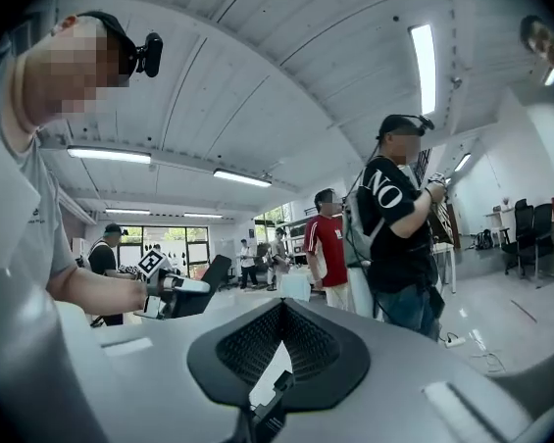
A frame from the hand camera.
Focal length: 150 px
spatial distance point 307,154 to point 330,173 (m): 1.10
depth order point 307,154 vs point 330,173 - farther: point 330,173
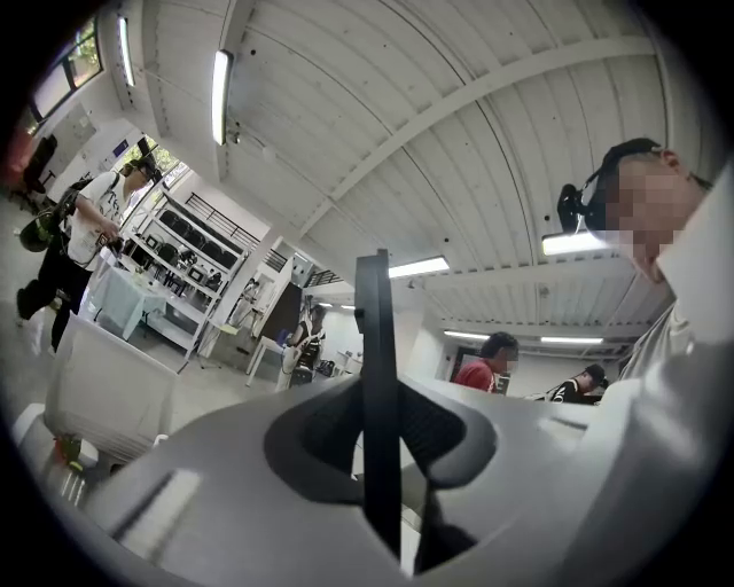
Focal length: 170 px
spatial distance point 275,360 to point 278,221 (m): 2.59
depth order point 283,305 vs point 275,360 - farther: point 283,305
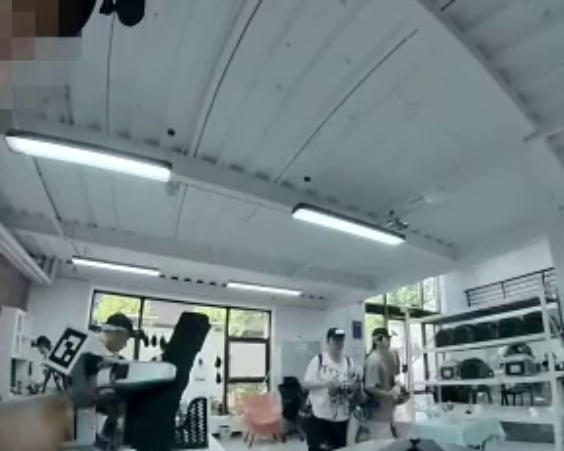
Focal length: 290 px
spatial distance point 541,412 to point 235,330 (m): 5.47
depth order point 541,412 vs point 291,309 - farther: point 291,309
